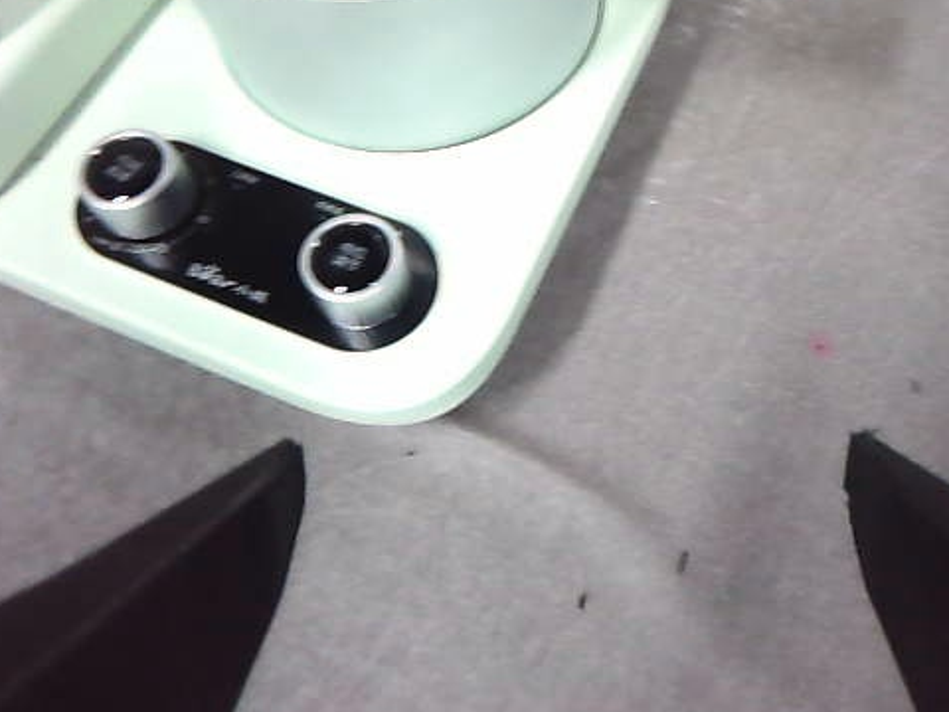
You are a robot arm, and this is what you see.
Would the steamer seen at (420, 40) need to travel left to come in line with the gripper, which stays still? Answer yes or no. No.
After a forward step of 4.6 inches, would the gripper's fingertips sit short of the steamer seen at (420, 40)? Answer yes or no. Yes.
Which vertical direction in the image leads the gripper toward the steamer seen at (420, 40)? up
